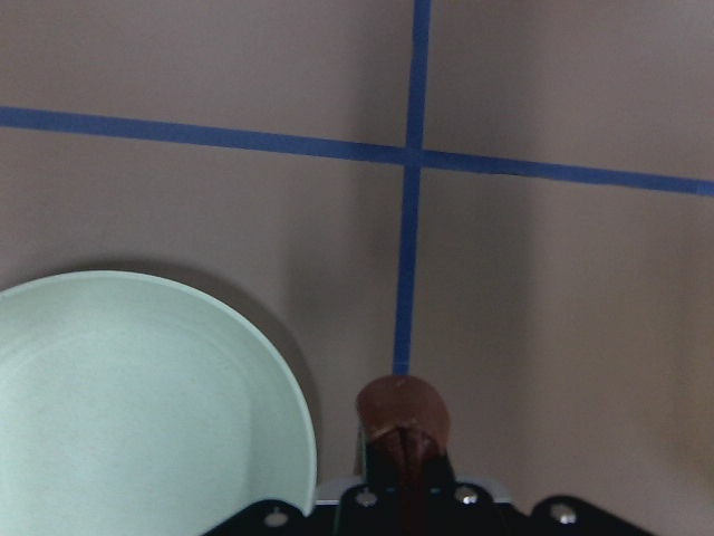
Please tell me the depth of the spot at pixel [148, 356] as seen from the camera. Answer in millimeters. 262 mm
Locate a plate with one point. [124, 391]
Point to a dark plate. can't see any dark plate
